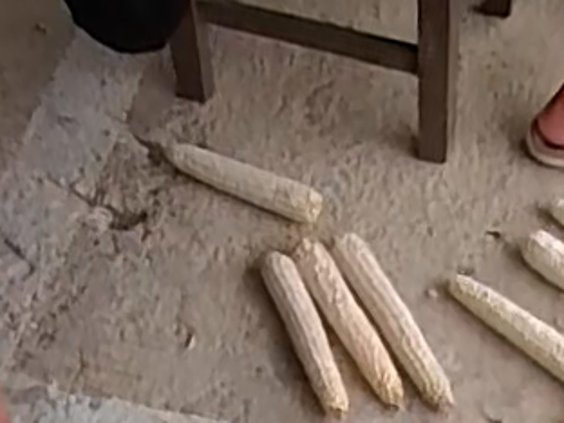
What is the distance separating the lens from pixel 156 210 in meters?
1.06

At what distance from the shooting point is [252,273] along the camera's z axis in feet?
3.23

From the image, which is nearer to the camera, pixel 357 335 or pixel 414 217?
pixel 357 335

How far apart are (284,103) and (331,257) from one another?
24.8cm

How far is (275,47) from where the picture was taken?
1.17 metres

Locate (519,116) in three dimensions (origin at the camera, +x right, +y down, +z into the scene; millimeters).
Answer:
(257, -101, 1103)

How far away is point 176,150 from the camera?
1.09 meters

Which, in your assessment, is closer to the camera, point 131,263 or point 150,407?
point 150,407

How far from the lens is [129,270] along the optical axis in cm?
100.5

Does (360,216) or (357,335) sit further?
(360,216)

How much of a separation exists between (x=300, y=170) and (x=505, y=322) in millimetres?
282

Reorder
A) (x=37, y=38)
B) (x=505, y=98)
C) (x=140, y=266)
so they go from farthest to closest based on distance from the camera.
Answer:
(x=37, y=38) > (x=505, y=98) > (x=140, y=266)

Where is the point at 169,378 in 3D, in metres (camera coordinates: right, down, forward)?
(-0.105, 0.155, 0.924)

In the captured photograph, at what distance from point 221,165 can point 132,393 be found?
0.27 metres

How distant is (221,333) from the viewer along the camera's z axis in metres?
0.95

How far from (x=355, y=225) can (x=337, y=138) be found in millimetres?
132

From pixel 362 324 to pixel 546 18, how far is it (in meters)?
0.49

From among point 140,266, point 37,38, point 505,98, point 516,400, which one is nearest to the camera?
point 516,400

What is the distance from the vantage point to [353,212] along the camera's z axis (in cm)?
104.9

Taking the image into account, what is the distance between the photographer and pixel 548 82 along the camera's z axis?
3.740 ft

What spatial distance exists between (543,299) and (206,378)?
0.33 m

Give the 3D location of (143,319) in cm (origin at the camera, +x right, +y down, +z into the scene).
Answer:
(-13.4, 10.4, 96.6)

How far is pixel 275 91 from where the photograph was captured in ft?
3.81
